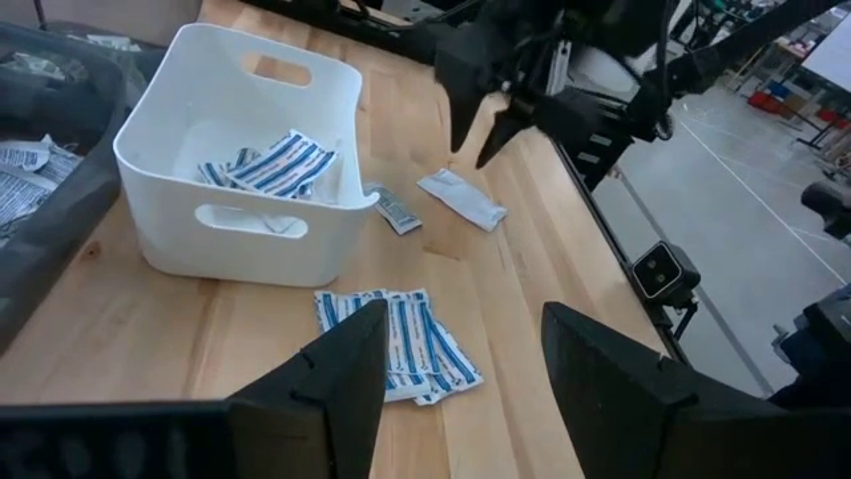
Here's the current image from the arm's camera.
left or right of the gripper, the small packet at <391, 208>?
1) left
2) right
1) left
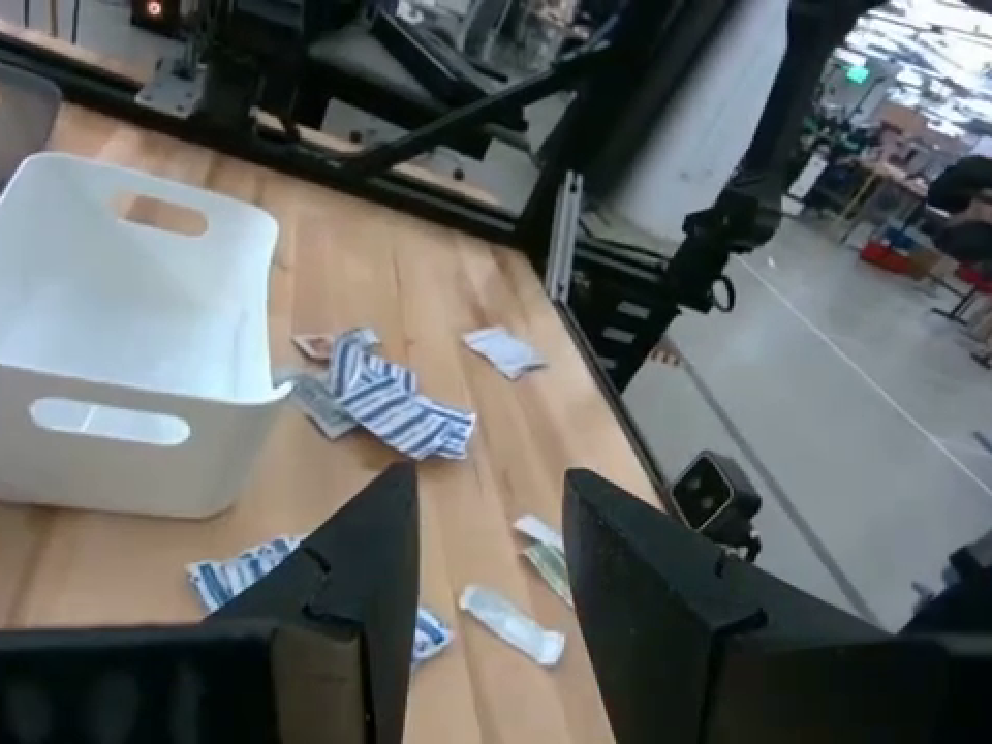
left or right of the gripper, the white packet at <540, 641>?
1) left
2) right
2) right
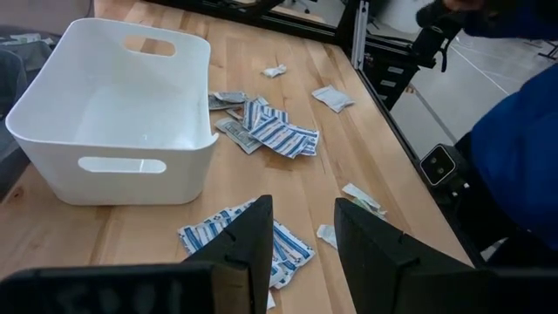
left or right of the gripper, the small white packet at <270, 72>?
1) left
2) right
1) left
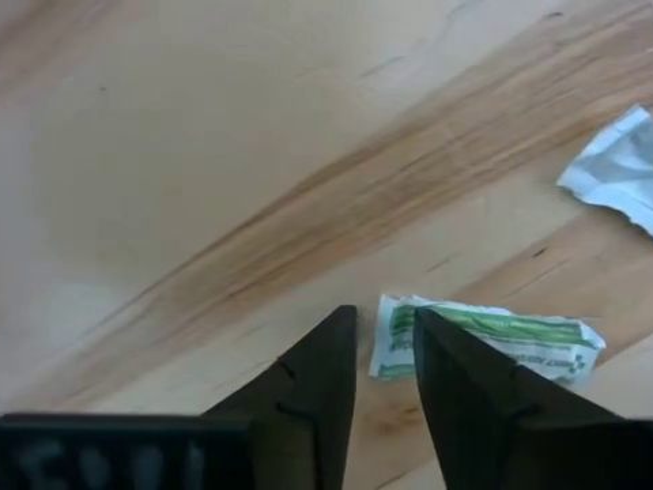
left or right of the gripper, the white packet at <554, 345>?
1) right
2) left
1) right
